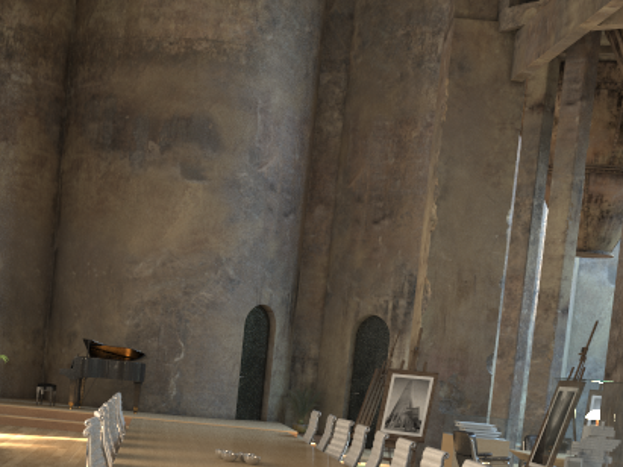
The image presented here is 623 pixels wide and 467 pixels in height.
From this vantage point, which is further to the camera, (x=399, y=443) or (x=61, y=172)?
(x=61, y=172)

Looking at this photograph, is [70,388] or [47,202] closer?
[70,388]

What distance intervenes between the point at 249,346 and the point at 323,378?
6.25ft

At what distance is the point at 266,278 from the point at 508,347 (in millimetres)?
6999

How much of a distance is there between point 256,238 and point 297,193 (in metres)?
1.54

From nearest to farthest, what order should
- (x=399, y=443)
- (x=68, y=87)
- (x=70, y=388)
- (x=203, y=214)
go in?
(x=399, y=443) → (x=70, y=388) → (x=203, y=214) → (x=68, y=87)

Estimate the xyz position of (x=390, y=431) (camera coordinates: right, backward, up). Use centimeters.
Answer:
(105, -1755, -257)

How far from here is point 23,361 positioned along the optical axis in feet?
85.5

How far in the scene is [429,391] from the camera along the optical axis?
17547 mm

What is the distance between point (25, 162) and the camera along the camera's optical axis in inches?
1028

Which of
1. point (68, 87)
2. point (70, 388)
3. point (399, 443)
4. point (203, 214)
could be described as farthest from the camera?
point (68, 87)

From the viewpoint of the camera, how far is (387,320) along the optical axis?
26280 millimetres

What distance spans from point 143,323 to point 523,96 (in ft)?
29.4

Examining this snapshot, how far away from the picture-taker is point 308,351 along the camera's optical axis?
27568 millimetres

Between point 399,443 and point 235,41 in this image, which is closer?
point 399,443

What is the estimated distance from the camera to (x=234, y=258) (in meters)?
25.8

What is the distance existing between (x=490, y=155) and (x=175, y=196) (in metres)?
7.79

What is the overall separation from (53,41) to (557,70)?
1048 centimetres

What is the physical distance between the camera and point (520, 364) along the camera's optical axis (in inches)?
808

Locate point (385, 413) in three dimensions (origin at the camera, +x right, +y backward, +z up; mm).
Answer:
(990, -17676, -2352)

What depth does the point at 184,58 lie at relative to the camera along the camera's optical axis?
25841mm

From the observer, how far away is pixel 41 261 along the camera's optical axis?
26.6 m

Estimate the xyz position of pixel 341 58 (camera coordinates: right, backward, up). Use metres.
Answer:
(0.56, -28.19, 3.46)
